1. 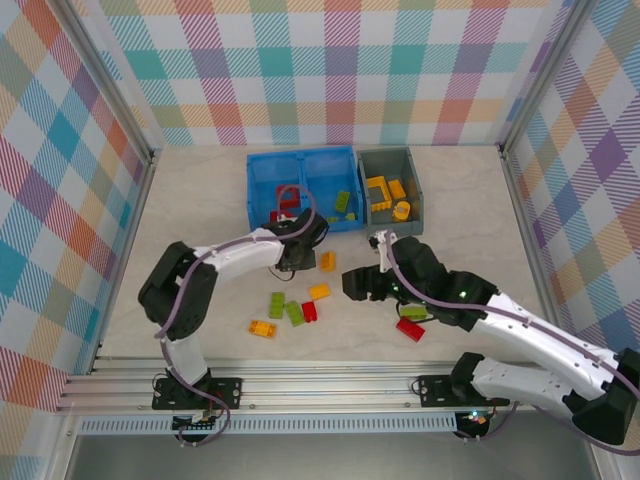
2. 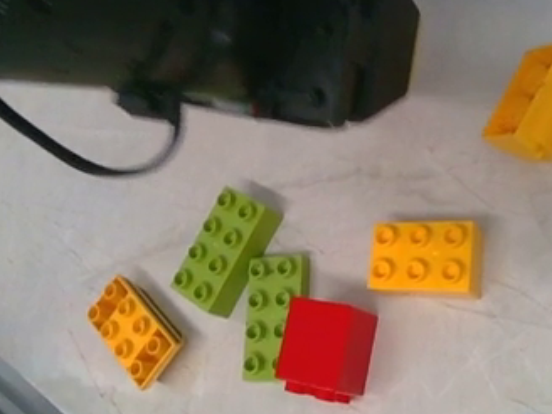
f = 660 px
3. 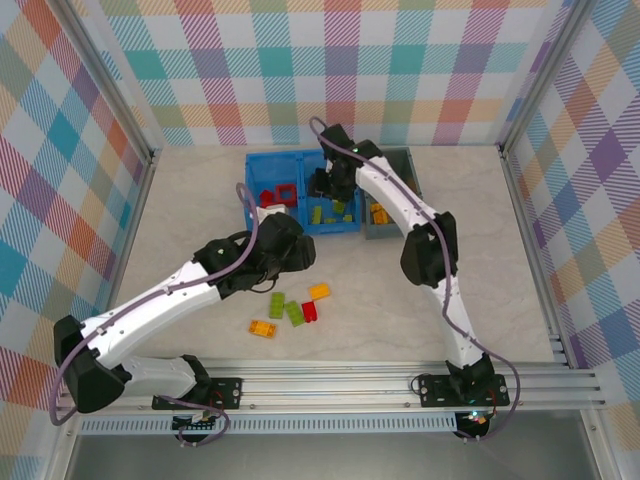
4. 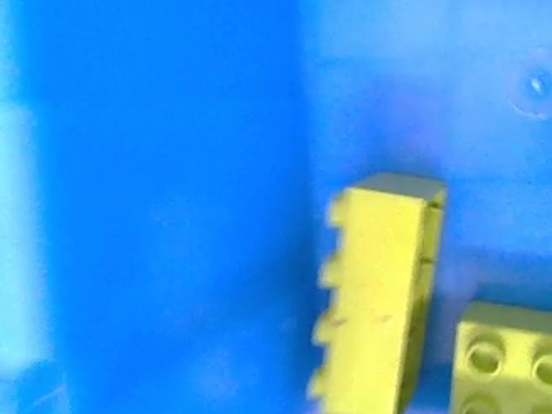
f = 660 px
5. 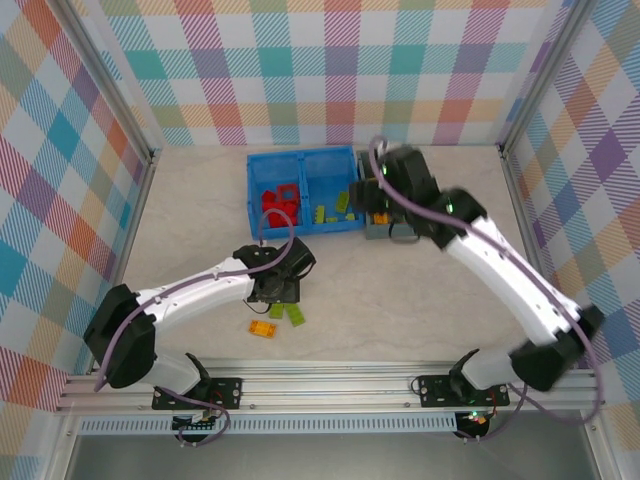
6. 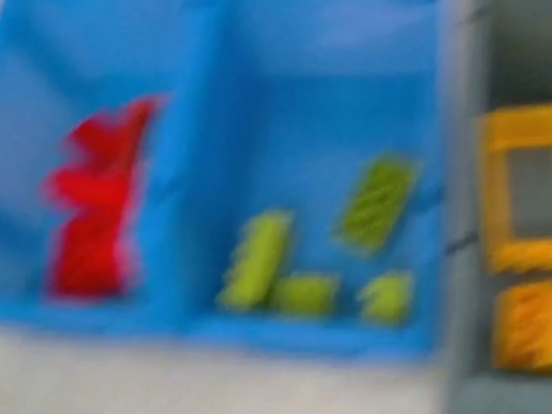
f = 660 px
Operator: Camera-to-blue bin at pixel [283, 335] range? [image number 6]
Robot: Somewhere near 14.5 inches.
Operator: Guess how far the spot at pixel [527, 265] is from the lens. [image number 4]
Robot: Approximately 6.9 inches.
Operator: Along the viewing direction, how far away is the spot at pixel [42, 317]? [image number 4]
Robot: Roughly 4.0 inches from the viewpoint.
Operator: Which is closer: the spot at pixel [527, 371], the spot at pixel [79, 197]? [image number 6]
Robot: The spot at pixel [527, 371] is closest.
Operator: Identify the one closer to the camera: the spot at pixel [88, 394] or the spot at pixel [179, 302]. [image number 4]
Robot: The spot at pixel [88, 394] is nearer the lens.
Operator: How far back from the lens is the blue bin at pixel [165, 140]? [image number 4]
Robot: I'd say 5.0 inches.
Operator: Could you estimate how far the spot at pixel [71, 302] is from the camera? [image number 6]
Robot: Somewhere near 16.2 inches.
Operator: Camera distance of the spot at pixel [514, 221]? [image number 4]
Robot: Close to 6.9 inches.
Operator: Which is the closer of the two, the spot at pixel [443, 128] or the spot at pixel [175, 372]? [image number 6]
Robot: Looks like the spot at pixel [443, 128].
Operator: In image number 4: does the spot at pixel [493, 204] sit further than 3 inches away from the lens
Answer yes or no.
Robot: yes
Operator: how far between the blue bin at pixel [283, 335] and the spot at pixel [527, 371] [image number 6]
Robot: Around 5.5 inches, point to point.
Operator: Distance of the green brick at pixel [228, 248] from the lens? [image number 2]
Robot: 13.8 inches, roughly.
